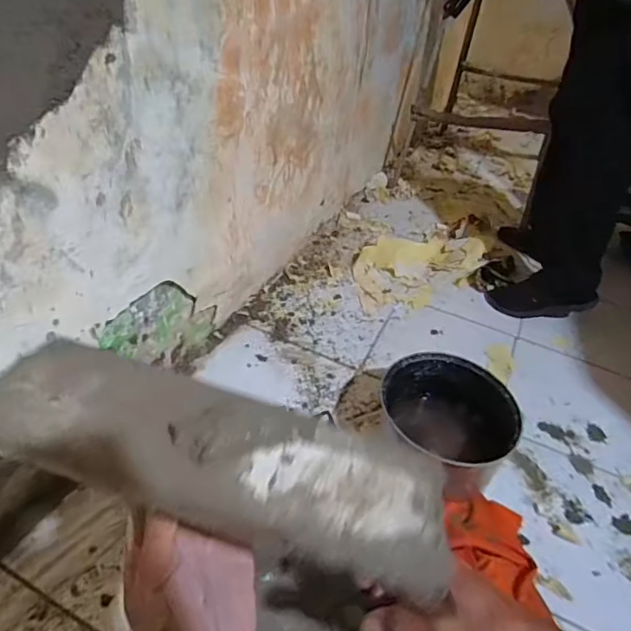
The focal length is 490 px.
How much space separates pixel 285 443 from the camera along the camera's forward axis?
1.185ft

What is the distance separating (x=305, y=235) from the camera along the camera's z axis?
142.9cm

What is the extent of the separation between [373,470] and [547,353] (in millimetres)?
973

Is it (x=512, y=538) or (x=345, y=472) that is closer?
(x=345, y=472)

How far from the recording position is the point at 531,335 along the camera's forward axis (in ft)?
4.027

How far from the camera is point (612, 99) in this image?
111.8 cm

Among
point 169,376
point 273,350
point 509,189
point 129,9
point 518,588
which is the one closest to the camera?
point 169,376

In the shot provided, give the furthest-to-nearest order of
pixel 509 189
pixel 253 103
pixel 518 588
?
pixel 509 189 → pixel 253 103 → pixel 518 588

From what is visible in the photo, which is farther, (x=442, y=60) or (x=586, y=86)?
(x=442, y=60)

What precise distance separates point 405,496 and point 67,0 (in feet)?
1.907

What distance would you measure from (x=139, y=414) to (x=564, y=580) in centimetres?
75.7

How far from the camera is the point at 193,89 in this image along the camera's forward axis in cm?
73.5

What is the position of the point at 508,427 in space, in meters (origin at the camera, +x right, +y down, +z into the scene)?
(0.349, 0.197, 0.899)

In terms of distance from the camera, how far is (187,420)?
1.147 ft

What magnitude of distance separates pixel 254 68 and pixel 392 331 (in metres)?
0.665

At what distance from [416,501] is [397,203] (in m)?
1.492

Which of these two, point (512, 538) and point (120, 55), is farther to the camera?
point (512, 538)

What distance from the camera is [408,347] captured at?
3.804 feet

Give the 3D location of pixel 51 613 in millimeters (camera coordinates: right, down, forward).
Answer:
(-349, 390, 717)

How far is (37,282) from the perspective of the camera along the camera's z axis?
2.060ft

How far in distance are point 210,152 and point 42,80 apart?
13.48 inches

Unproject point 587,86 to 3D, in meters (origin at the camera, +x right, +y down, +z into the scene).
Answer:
(0.705, -0.594, 1.186)

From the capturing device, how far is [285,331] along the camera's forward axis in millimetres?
1173
